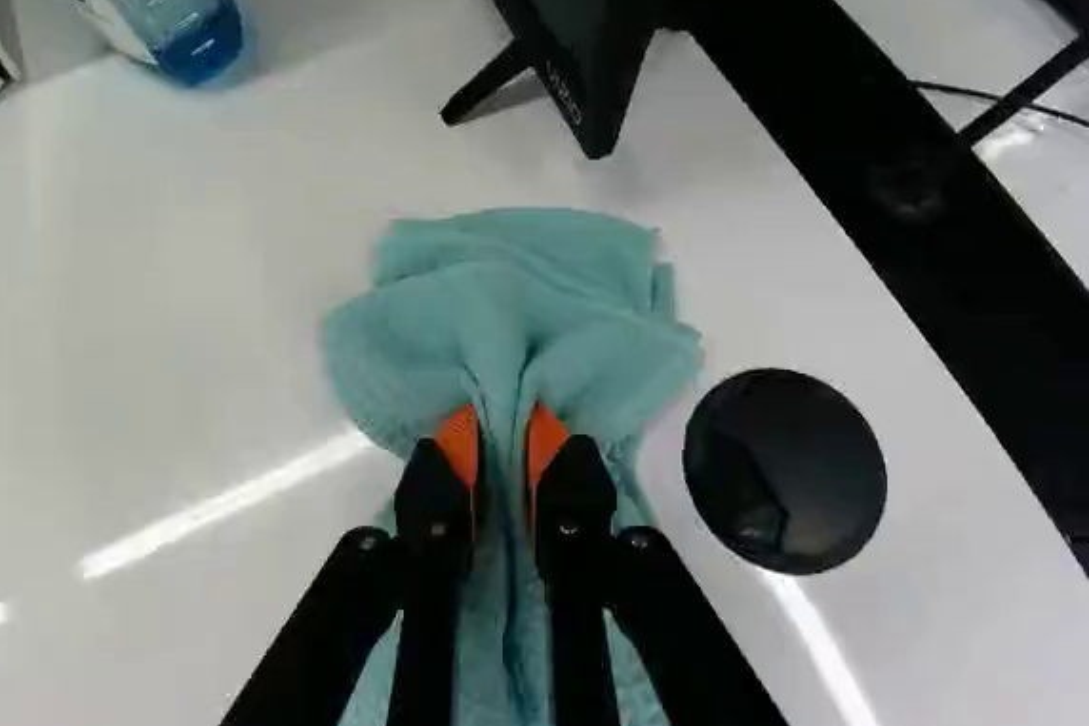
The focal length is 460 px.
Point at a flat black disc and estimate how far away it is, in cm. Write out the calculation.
Position in the image: (783, 471)
Edges: (718, 537), (852, 403)
Apparent size = sqrt((852 - 718)**2 + (537 - 403)**2) = 190 px
Real size ~ 8.9 cm
Depth = focal length * real size / apparent size = 460 * 8.9 / 190 = 21.5 cm
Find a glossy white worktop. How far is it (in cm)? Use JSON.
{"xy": [155, 330], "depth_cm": 22.8}
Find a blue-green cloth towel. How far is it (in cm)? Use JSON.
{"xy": [507, 281], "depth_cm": 18.7}
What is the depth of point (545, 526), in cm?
11.9
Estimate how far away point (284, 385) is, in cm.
21.9
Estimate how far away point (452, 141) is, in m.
0.25
